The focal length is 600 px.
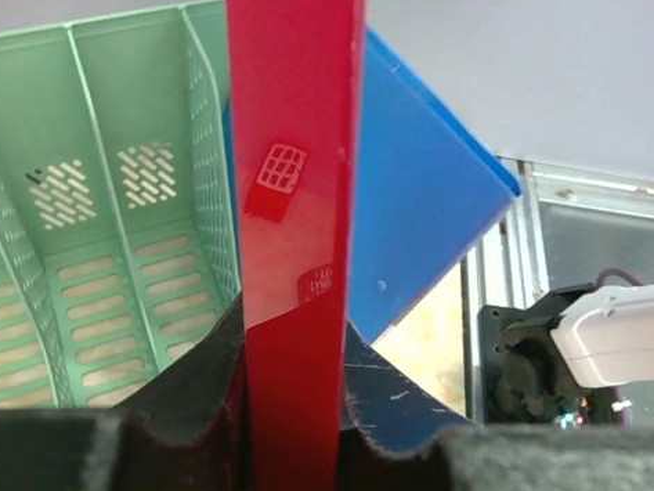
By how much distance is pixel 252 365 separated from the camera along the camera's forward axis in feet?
0.277

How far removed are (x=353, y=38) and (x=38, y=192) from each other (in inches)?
20.38

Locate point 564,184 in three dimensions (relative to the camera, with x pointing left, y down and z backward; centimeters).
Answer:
(-29.1, -7.5, -75.2)

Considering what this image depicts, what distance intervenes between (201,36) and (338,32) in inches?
16.23

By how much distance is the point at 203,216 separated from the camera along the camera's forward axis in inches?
22.31

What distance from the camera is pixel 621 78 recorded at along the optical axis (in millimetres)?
655

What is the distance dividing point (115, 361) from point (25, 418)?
555mm

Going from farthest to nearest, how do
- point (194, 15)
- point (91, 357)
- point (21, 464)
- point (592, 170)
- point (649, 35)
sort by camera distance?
1. point (592, 170)
2. point (649, 35)
3. point (91, 357)
4. point (194, 15)
5. point (21, 464)

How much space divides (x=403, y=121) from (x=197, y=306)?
32.1 cm

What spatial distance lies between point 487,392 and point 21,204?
18.18 inches

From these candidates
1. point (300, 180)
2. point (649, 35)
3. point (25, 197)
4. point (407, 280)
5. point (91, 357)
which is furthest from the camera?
point (649, 35)

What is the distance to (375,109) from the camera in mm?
372

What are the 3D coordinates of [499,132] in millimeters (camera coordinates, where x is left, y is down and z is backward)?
(-207, -137, -732)

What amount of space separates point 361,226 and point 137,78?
21.4cm

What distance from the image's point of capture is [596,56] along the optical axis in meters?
0.634

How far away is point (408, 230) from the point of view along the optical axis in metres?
0.373

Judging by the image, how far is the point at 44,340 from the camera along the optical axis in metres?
0.463

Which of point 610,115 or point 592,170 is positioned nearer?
point 610,115

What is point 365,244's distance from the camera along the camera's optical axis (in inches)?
15.80

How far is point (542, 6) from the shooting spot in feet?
1.943

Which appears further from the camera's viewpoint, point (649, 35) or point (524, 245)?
point (524, 245)

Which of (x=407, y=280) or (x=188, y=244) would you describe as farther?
(x=188, y=244)

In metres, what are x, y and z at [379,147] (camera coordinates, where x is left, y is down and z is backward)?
(-0.032, -0.062, -0.377)
